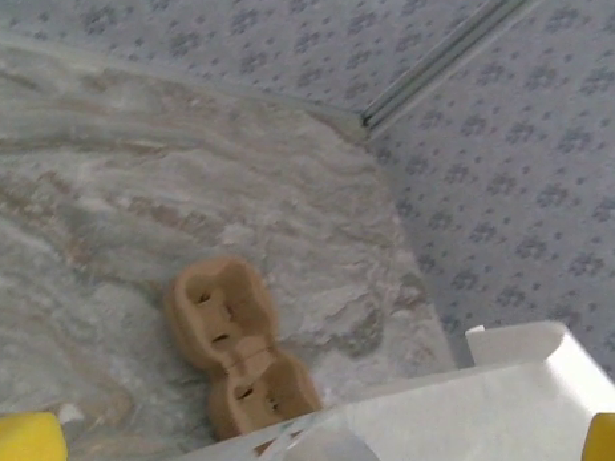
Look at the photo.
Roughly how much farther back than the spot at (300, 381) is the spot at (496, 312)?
32.4 cm
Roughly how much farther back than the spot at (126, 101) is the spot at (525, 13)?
16.8 cm
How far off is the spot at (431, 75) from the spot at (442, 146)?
12.9 cm
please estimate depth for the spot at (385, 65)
91.1 cm
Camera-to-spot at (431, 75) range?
93.4 cm
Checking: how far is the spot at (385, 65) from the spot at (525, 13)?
23.3 cm
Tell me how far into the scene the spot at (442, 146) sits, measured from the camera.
93.8 cm
